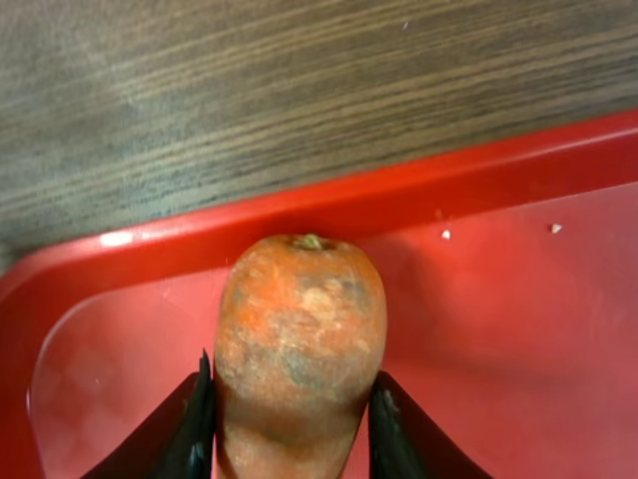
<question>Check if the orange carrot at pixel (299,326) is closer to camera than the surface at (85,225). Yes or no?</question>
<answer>yes</answer>
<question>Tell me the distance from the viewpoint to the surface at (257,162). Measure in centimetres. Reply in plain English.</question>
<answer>The surface at (257,162) lies at roughly 11.5 cm from the camera.</answer>
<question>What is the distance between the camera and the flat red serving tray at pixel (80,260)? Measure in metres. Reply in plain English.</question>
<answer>From where the picture was taken, the flat red serving tray at pixel (80,260) is about 0.102 m away.</answer>
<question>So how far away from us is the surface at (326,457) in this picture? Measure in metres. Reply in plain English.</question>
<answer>The surface at (326,457) is at a depth of 0.088 m.</answer>
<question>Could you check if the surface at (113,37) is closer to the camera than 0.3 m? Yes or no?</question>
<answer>yes</answer>
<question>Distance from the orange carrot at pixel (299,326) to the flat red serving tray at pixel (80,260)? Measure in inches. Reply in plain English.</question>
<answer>From the flat red serving tray at pixel (80,260) to the orange carrot at pixel (299,326) it is 2.3 in.</answer>
